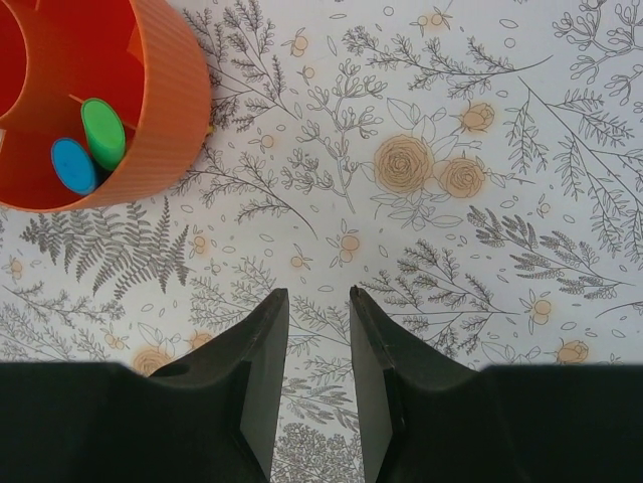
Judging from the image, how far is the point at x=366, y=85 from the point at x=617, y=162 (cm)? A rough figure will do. 17cm
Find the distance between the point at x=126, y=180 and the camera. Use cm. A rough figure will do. 22cm
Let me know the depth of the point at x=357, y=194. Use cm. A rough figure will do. 28cm
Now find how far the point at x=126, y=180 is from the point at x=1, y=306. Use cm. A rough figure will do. 25cm
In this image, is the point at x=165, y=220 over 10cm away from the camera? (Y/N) Y
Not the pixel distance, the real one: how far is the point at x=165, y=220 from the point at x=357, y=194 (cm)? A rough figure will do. 15cm
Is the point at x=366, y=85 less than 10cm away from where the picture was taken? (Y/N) N
